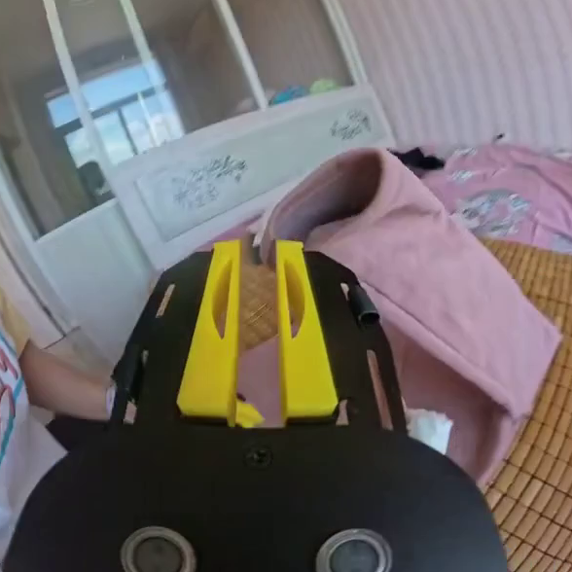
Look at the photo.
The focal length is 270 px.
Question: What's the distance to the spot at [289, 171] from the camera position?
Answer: 1.422 m

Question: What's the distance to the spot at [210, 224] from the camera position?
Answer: 1.302 m

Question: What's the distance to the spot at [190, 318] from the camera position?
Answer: 0.079 m

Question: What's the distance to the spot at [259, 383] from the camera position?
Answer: 0.539 m

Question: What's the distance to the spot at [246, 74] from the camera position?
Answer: 1.204 m

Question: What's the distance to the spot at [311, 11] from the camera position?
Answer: 1.255 m

